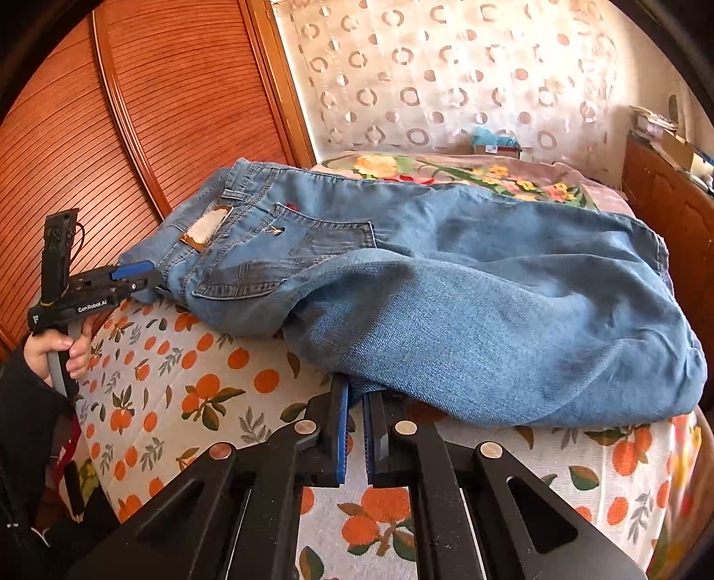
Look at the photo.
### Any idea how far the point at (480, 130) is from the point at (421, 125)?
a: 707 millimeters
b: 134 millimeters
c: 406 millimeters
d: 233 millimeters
c: 406 millimeters

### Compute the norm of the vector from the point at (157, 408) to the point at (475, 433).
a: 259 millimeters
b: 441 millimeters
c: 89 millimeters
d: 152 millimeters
a: 259 millimeters

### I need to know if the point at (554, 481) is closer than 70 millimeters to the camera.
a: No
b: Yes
a: No

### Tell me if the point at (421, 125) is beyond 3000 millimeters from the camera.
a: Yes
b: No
b: No

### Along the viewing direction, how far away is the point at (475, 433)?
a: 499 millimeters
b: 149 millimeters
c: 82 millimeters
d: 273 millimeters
b: 149 millimeters

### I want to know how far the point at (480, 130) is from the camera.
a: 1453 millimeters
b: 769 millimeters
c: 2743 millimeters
a: 1453 millimeters

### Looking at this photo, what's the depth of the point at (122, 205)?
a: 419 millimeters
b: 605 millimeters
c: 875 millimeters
b: 605 millimeters

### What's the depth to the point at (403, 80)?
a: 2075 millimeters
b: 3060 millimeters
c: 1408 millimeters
c: 1408 millimeters

